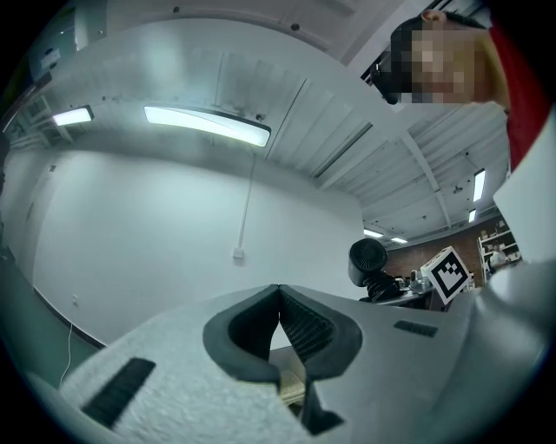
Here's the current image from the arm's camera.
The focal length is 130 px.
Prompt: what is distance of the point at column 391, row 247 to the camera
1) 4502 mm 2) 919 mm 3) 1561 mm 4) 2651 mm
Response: 1

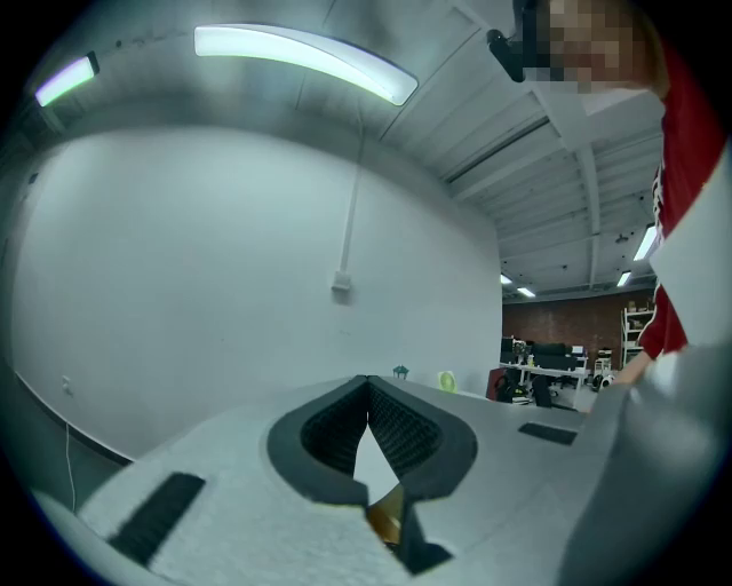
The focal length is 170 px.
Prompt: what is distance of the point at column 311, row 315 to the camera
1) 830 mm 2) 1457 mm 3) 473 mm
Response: 1

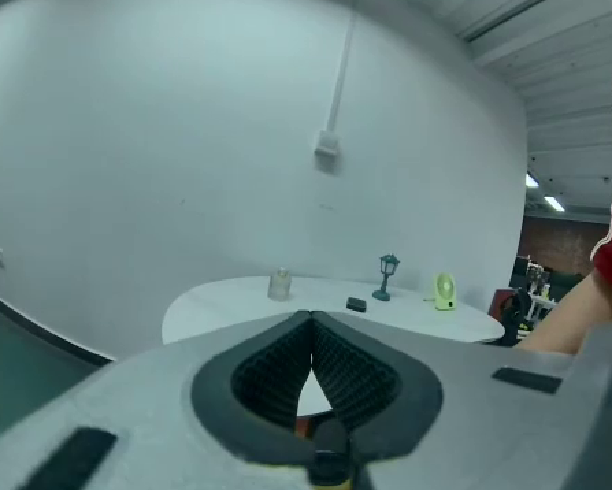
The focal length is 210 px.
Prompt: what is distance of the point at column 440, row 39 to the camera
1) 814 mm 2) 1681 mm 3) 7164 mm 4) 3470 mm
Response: 1

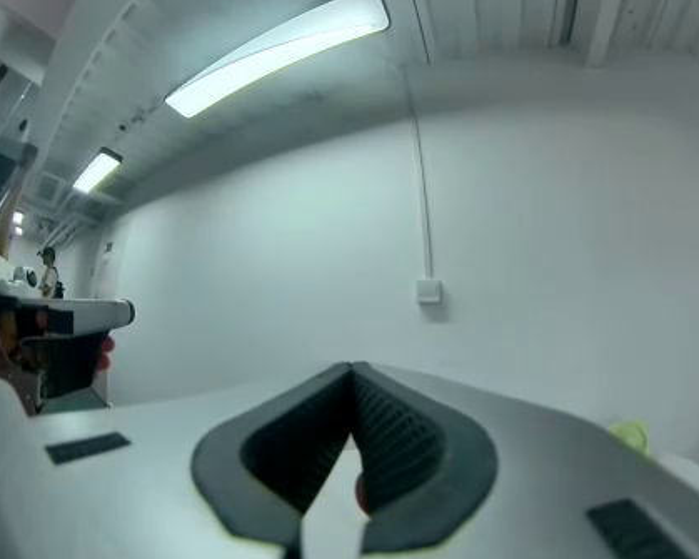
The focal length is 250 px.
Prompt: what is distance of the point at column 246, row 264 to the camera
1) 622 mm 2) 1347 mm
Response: 2

